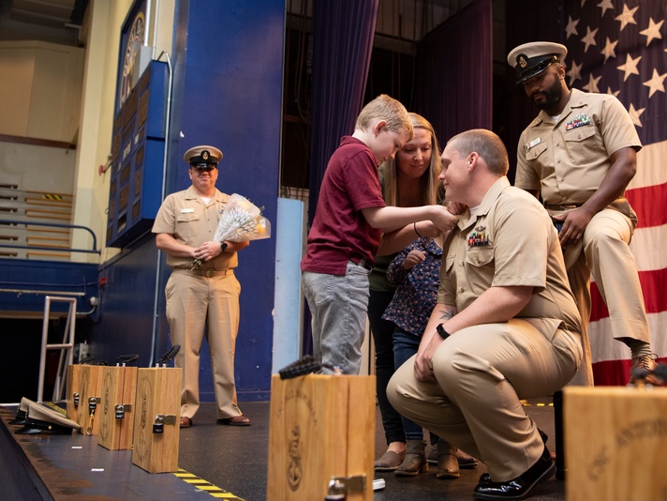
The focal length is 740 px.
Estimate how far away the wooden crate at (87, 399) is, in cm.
323.0
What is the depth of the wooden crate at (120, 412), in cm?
262.1
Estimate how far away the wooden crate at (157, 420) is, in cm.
216.4
